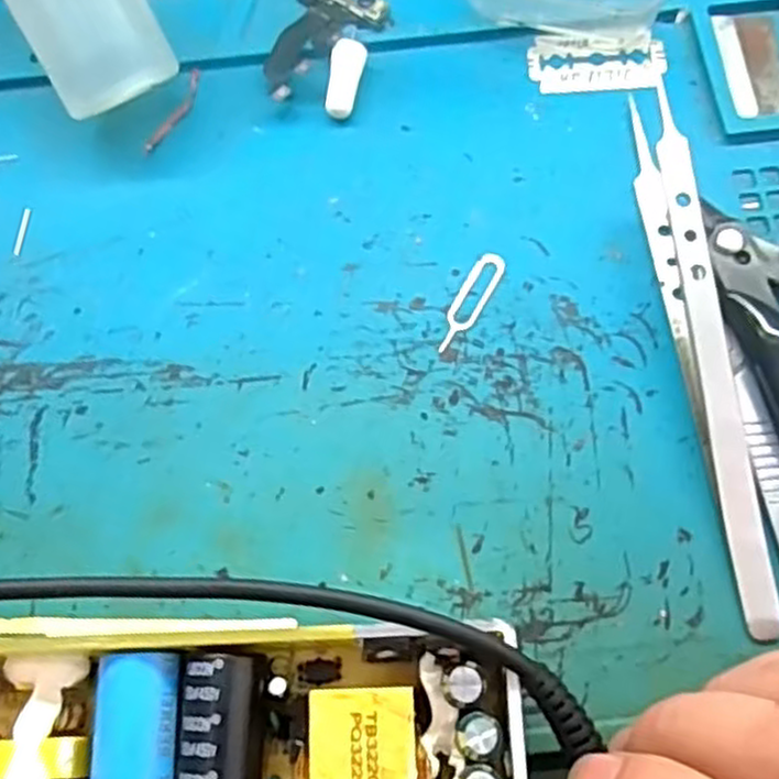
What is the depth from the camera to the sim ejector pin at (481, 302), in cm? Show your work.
Edge pixels: (499, 255), (439, 353)
Actual span across the view ≈ 3.3 cm
Span in pixels = √((499 - 439)² + (353 - 255)²) = 115 px
Focal length ≈ 810 px
Distance from the camera = focal length · actual span / span in pixels = 810 · 3.3 / 115 = 23.2 cm
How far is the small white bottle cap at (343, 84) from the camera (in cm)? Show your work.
Edge pixels: (354, 39), (332, 119)
Actual span across the view ≈ 2.5 cm
Span in pixels = √((354 - 332)² + (119 - 39)²) = 83 px
Distance from the camera = focal length · actual span / span in pixels = 810 · 2.5 / 83 = 24.4 cm
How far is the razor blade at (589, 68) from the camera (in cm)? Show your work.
Edge pixels: (527, 65), (667, 65)
Actual span across the view ≈ 4.4 cm
Span in pixels = 667 - 527 = 140 px
Distance from the camera = focal length · actual span / span in pixels = 810 · 4.4 / 140 = 25.5 cm
